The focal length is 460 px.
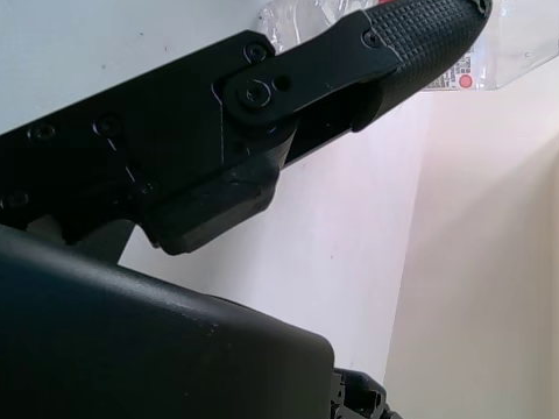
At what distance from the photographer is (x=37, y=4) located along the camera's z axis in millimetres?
134

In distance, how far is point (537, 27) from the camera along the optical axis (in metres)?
0.20

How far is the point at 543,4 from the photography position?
0.20m

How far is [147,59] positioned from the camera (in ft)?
0.57

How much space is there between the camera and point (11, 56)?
0.13 metres

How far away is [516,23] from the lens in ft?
0.68

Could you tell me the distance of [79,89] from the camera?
14.9 cm
